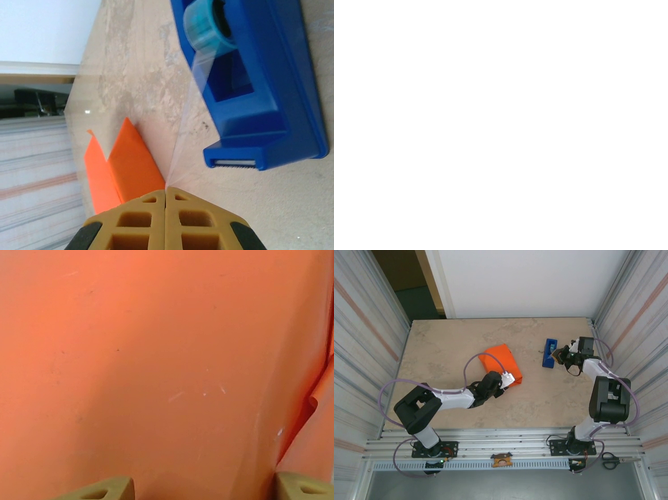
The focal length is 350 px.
> I need to know: is pixel (329, 458) nearer the camera than pixel (324, 288) is? Answer yes or no.
No.
> I need to know: is pixel (55, 461) nearer the camera than pixel (242, 395) is? Answer yes or no.
No.
> what is distance of the paper at (148, 347) to the camera
About 11.1 cm.
> Estimate the camera's range to pixel (121, 275).
About 12.8 cm.
> For this image, determine the depth of pixel (114, 312).
About 12.4 cm.
